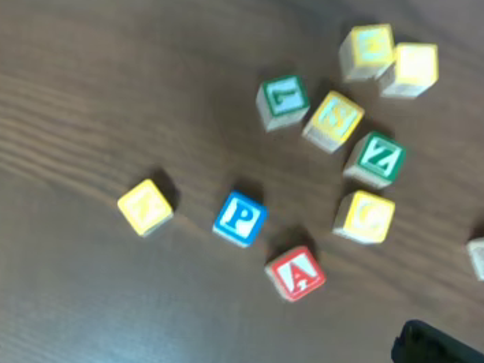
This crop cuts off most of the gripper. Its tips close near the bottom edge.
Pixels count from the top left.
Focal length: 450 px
1. So is the green cube at pixel (x=378, y=154) left of the fingers, or right of them?
Looks like right.
2. Should you shift left or right to be lined up with the yellow cube at pixel (x=144, y=205)?
That's left.
3. If the hand keeps moving straight where it points, how far until the fingertips are level with the yellow cube at pixel (x=144, y=205) in centimeters?
That'd be 21.8 cm.
4. Estimate the camera's range to the green cube at pixel (x=378, y=154). In centimeters, please.
Somewhere near 32.6 cm.
